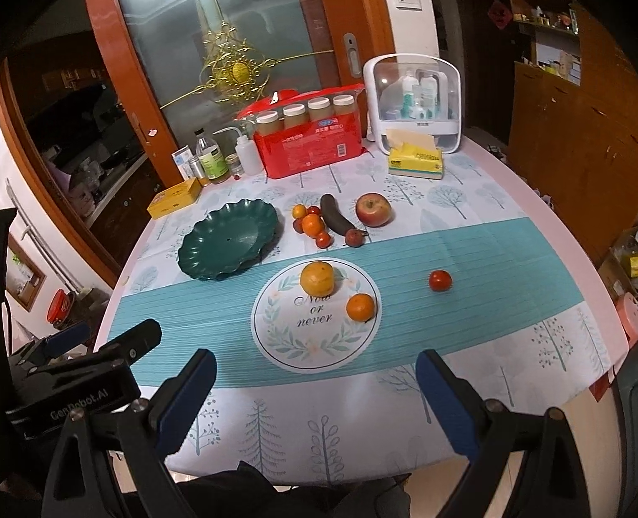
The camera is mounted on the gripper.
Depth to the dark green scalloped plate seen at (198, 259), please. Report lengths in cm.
52.1

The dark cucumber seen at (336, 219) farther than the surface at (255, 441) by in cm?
21.8

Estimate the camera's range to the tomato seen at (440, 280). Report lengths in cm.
35.1

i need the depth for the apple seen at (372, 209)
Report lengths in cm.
45.3

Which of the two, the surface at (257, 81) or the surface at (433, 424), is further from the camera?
surface at (257, 81)

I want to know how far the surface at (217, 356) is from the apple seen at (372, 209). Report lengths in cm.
36.7

